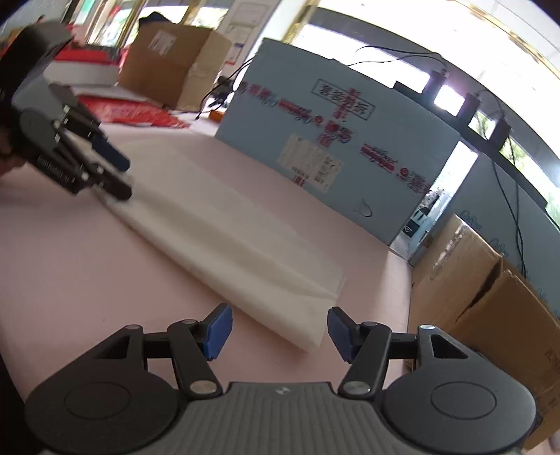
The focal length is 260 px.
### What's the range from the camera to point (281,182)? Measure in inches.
20.0 in

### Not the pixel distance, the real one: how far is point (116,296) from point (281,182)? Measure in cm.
41.2 cm

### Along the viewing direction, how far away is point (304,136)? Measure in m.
0.503 m

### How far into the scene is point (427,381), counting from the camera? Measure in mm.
52 mm

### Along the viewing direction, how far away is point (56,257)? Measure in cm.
13.9 cm

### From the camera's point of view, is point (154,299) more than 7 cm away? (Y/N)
Y

